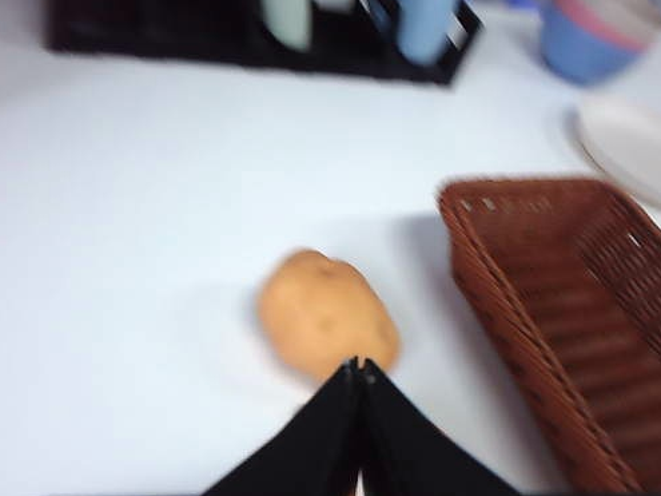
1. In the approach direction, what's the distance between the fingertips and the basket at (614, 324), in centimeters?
Around 28.9 cm forward.
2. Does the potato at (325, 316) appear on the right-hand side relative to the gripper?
No
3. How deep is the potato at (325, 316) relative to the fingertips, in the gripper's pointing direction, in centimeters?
17.8 cm.
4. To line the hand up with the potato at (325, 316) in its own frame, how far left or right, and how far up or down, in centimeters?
The alignment correction needed for the potato at (325, 316) in gripper coordinates is 1.8 cm to the left and 7.1 cm down.
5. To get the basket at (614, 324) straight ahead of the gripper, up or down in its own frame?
In the end effector's frame, the vertical direction toward the basket at (614, 324) is down.
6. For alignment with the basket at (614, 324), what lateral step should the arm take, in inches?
Roughly 7.4 in to the right for the basket at (614, 324).
